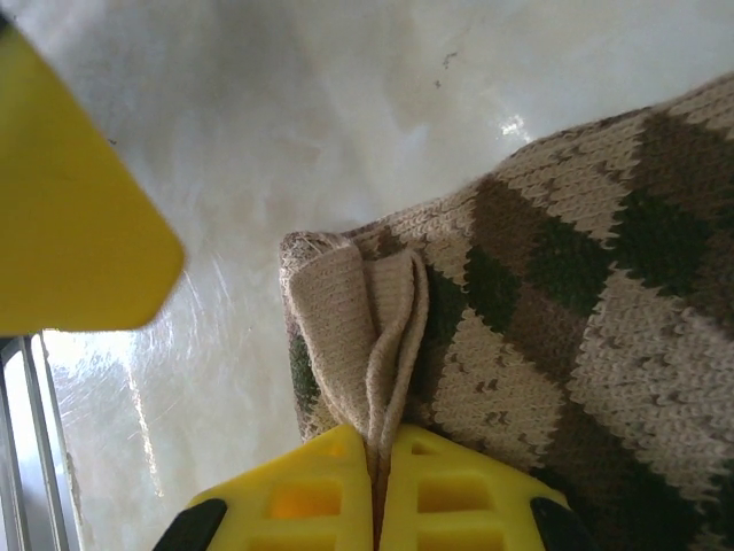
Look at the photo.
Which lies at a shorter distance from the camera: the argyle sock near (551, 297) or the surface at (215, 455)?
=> The argyle sock near (551, 297) is closer to the camera.
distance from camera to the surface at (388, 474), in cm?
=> 7.3 centimeters, roughly.
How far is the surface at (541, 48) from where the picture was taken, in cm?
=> The depth is 9.2 centimeters.
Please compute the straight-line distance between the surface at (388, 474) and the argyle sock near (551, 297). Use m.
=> About 0.040 meters.
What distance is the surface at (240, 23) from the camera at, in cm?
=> 14.1 centimeters from the camera.
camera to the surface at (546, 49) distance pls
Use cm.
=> I'd say 9.1 centimeters.
